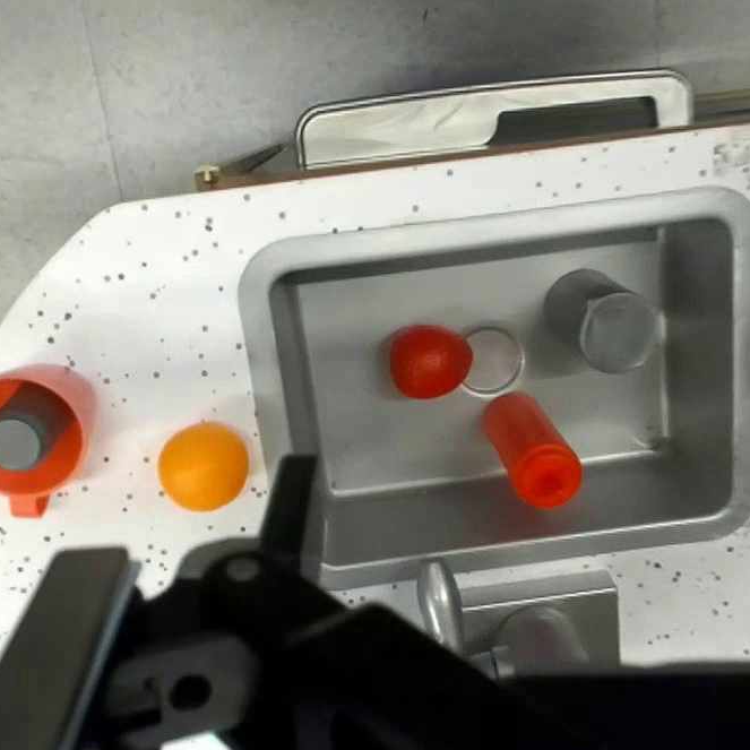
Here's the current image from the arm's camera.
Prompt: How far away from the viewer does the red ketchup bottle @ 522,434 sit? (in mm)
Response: 407 millimetres

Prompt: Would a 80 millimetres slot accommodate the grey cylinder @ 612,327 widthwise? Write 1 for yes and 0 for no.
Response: 1

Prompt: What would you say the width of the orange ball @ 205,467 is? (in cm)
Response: 4 centimetres

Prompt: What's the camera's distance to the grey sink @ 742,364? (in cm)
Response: 40 centimetres

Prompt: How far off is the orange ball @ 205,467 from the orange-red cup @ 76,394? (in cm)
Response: 7 centimetres

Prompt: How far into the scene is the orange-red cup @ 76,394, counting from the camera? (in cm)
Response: 37 centimetres

